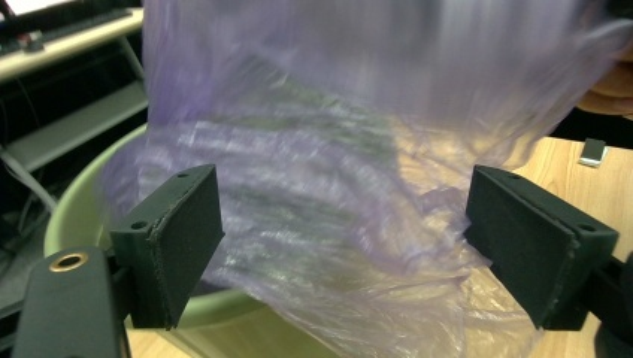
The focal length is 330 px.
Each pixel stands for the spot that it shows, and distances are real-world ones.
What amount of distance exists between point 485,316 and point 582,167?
0.879 ft

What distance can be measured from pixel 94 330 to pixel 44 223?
2.04m

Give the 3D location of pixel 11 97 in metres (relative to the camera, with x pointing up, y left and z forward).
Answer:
(0.382, 1.428, 1.505)

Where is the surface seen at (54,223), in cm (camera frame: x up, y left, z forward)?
(-2.6, 15.6, 19.1)

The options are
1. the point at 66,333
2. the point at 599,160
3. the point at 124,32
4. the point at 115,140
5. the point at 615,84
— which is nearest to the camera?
the point at 66,333

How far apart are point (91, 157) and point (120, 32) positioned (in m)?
0.89

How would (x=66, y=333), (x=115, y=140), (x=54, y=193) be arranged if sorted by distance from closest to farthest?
(x=66, y=333)
(x=54, y=193)
(x=115, y=140)

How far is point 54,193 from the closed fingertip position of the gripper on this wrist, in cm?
219.1

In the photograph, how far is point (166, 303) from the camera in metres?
0.07

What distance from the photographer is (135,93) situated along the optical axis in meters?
1.87

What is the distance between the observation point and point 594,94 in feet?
0.56

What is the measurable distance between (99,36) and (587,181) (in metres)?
1.66

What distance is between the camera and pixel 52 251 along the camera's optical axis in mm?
175

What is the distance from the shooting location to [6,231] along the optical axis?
1.38 metres

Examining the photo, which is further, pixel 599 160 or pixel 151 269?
pixel 599 160

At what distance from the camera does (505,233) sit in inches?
3.19

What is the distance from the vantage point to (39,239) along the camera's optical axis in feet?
4.95

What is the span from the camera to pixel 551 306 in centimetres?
6.6

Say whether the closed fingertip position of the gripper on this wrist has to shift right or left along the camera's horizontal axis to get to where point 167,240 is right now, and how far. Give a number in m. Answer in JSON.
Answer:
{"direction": "left", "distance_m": 0.041}

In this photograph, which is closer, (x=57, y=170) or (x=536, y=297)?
(x=536, y=297)

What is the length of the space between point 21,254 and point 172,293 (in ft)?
6.31

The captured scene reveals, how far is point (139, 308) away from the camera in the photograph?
0.07 meters

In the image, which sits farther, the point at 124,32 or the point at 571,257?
the point at 124,32

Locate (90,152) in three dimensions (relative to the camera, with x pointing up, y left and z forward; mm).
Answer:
(158, 1352, 1921)

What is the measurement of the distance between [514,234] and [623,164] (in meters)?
0.47

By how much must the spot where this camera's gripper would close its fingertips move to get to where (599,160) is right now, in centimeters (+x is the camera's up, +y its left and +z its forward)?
(3.2, -35.6, 30.1)

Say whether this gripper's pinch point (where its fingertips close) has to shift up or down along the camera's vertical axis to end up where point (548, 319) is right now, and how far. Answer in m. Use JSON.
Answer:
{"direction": "down", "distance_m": 0.022}
